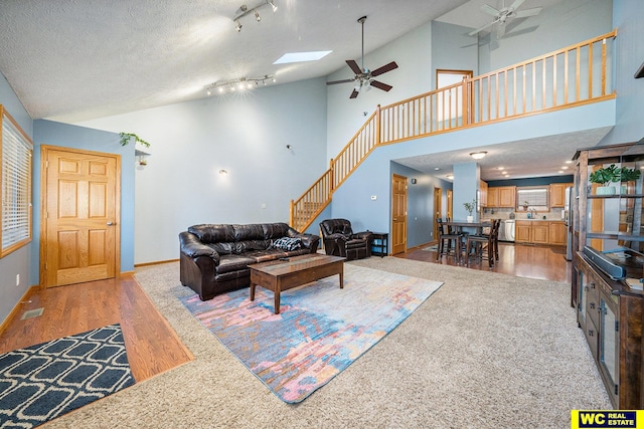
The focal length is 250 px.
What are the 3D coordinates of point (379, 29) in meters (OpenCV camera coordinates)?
(1.44, -4.61, 6.32)

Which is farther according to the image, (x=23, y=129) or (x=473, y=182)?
(x=473, y=182)

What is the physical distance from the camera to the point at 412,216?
24.9 feet

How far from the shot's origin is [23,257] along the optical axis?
10.8 feet

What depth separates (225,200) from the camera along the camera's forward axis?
253 inches

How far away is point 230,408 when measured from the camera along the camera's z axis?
151cm

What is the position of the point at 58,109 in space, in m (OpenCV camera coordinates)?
(-3.62, -1.45, 3.49)

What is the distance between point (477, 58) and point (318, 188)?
583 cm

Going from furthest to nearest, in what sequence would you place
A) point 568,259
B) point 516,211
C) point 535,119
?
point 516,211 → point 568,259 → point 535,119

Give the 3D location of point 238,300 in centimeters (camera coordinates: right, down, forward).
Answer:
(-108, 112, 329)

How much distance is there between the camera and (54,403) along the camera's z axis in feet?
5.12

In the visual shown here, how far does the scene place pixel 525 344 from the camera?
2264 millimetres

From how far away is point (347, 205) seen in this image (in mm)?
7410

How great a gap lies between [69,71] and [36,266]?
9.73 ft

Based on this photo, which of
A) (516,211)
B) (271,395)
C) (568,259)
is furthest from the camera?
(516,211)

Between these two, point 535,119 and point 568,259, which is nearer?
point 535,119

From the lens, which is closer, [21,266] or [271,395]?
[271,395]

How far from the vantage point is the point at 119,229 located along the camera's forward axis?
14.4 ft

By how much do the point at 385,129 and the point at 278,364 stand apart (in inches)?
243

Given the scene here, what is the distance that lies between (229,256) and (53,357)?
206 cm

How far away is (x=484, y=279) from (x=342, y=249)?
2780mm

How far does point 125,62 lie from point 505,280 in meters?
6.08

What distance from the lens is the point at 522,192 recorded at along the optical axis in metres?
9.20
